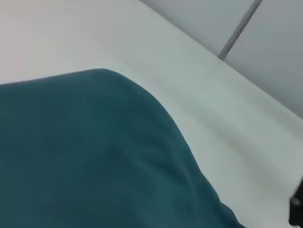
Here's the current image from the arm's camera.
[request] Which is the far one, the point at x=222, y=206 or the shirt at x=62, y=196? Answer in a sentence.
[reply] The farther one is the point at x=222, y=206.
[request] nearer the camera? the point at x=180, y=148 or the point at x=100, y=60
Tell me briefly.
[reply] Going with the point at x=180, y=148.
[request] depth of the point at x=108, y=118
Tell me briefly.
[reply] Estimated at 32.9cm.
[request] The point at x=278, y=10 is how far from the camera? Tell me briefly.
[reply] Looks like 77.5cm.
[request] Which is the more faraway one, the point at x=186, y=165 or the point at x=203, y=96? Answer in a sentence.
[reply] The point at x=203, y=96 is further.
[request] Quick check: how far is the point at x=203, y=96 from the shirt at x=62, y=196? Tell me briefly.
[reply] Roughly 40.1cm.
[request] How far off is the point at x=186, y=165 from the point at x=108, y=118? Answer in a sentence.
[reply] The distance is about 5.8cm.
